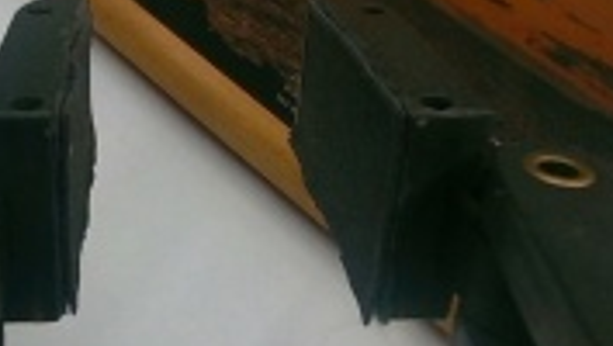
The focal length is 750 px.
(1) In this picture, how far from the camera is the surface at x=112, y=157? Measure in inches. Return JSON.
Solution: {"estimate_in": 8.0}
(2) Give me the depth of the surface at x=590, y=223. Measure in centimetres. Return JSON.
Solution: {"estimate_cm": 7.4}
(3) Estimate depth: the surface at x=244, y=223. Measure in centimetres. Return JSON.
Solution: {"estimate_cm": 20.6}
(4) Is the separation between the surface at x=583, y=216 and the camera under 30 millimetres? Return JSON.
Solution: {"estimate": false}
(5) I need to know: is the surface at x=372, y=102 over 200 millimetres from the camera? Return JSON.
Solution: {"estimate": false}
